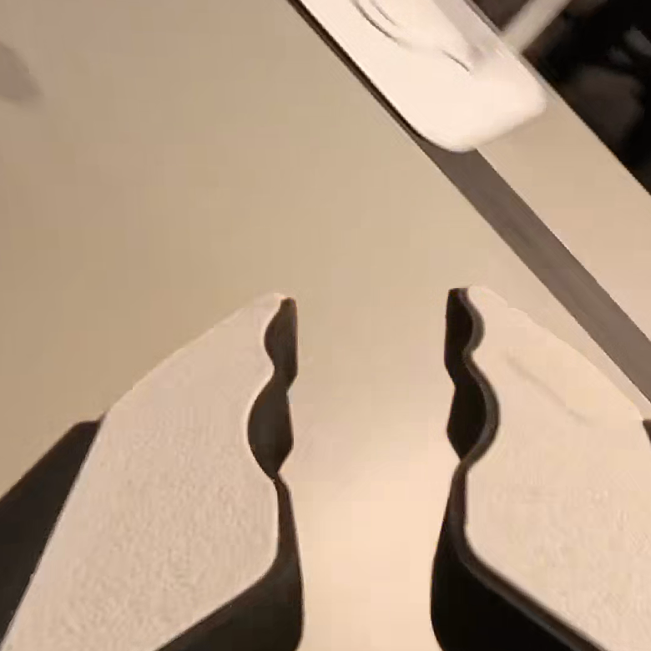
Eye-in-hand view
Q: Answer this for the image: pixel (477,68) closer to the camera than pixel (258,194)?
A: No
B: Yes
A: A
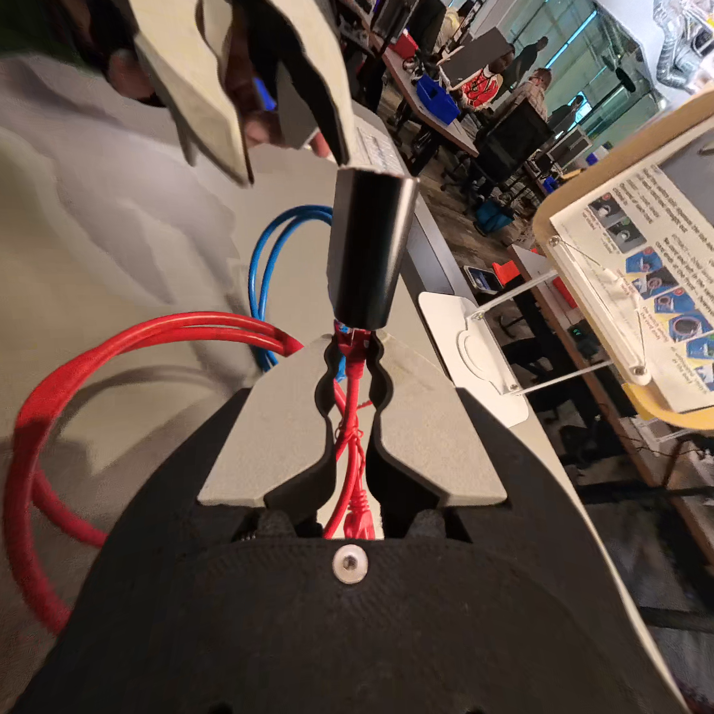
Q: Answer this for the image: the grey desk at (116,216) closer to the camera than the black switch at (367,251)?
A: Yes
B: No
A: B
